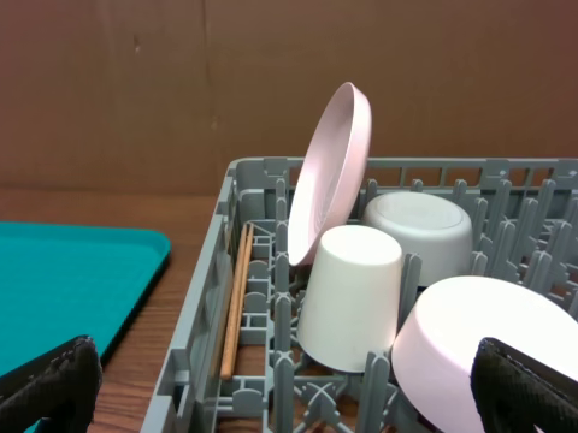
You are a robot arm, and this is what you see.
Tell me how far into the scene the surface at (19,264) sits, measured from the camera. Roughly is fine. 18 in
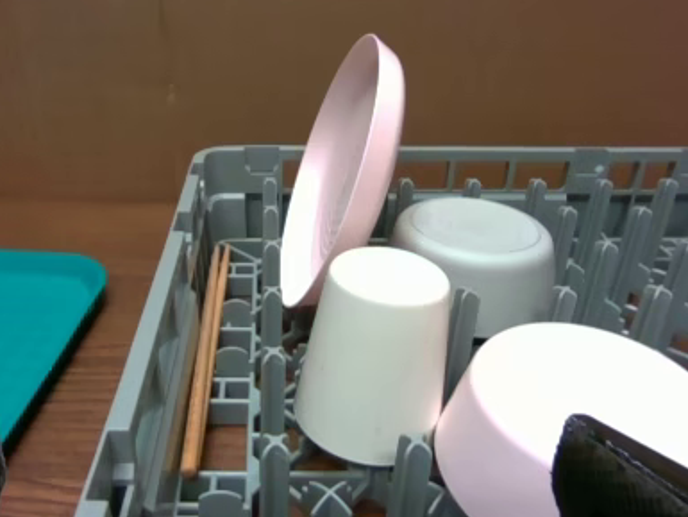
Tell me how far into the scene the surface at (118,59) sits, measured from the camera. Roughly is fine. 22 in
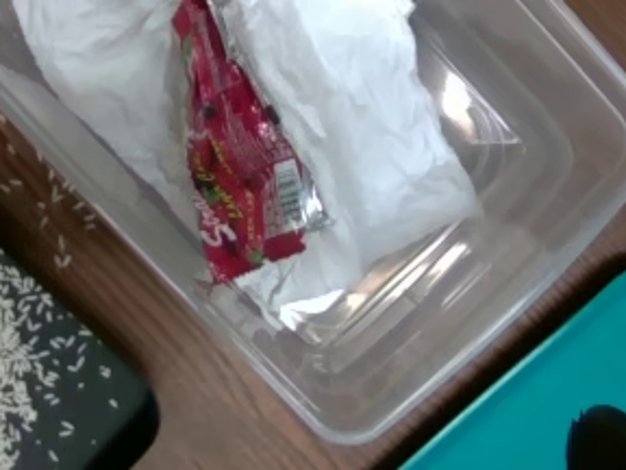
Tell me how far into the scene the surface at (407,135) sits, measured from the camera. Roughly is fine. 14 in
